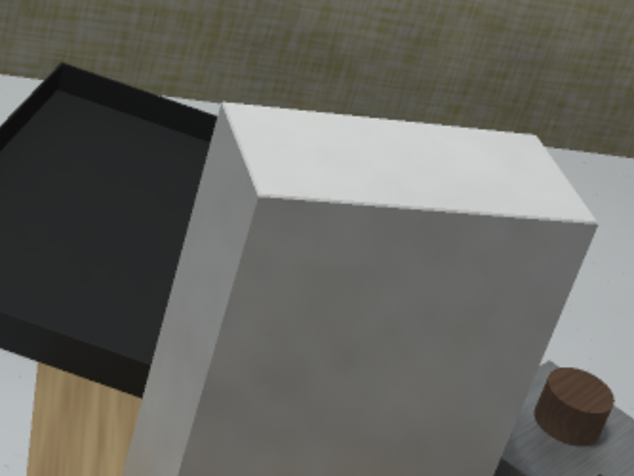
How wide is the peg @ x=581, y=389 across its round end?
around 3.3 centimeters
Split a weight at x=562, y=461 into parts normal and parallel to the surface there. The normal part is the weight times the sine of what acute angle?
around 90°
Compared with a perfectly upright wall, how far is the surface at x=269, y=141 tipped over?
around 90°
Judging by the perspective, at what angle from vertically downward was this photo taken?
around 59°
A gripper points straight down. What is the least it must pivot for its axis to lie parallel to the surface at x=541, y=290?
around 0°
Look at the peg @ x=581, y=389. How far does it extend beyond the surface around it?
around 2.1 centimeters
